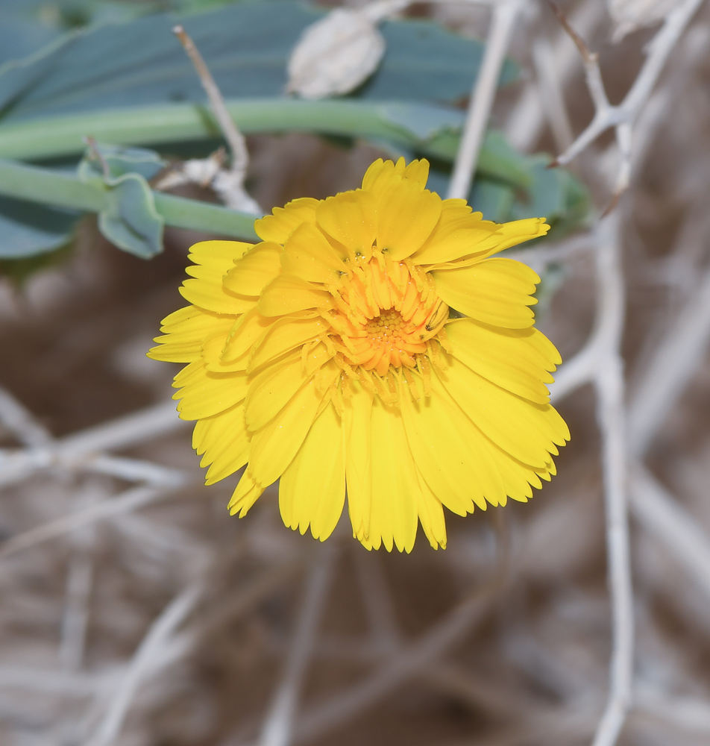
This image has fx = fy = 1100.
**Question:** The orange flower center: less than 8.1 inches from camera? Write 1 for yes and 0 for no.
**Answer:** 1

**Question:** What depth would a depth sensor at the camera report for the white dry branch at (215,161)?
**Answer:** 4.6 inches.

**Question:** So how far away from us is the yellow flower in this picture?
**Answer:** 4.5 inches.

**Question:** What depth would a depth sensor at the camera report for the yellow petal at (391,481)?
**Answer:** 4.4 inches.

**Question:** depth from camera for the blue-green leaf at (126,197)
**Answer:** 4.5 inches.

